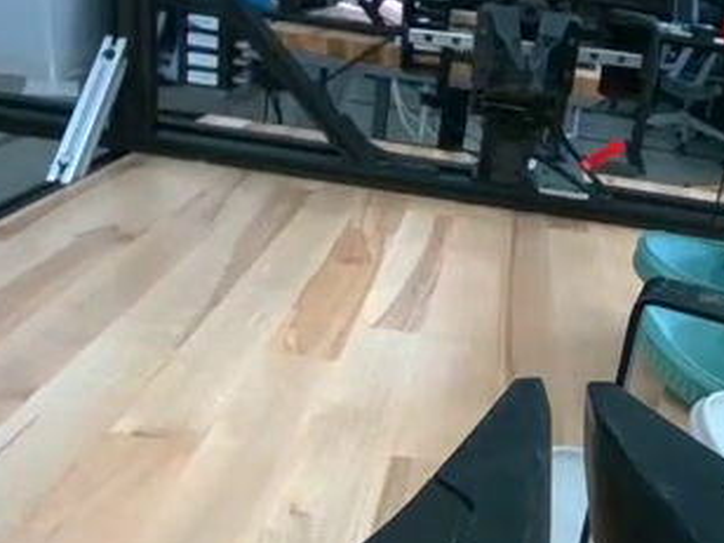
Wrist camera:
The point at (130, 226) or the point at (647, 483), which one's closer? That would be the point at (647, 483).
Who's closer to the camera, the point at (414, 318) or the point at (487, 191)? The closer one is the point at (414, 318).
The point at (264, 454) and the point at (262, 144): which of them is farther from the lens? My answer is the point at (262, 144).
Tell me how far into the scene the point at (499, 299) sits, measured from the camera. Roughly 554mm from the viewpoint.
How far off is the point at (499, 299) from the point at (130, 226)? My estimate is 286mm.
Find the distance between the point at (264, 454) and the point at (262, 144). I get 487mm.
